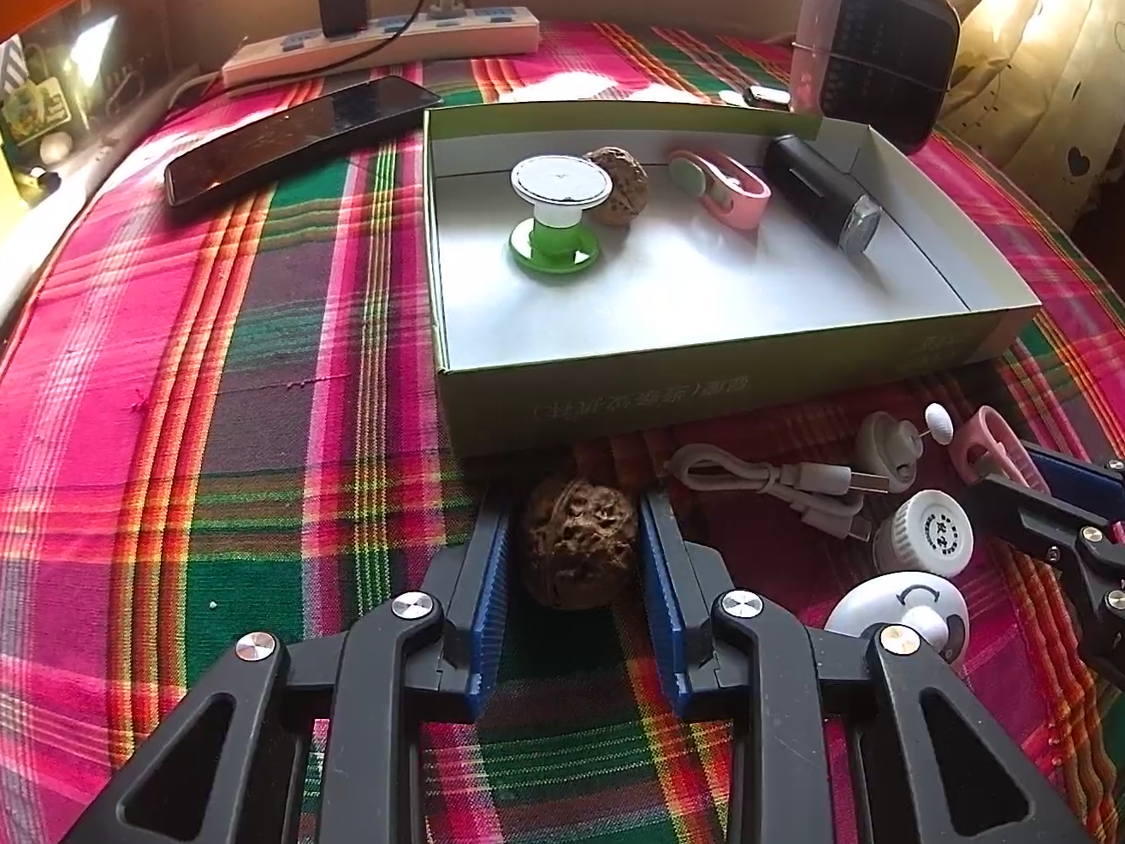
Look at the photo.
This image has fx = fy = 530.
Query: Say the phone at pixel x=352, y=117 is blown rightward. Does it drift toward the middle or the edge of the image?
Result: the middle
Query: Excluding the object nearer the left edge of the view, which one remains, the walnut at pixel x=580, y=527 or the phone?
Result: the walnut
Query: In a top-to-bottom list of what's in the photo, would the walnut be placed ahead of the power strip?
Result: no
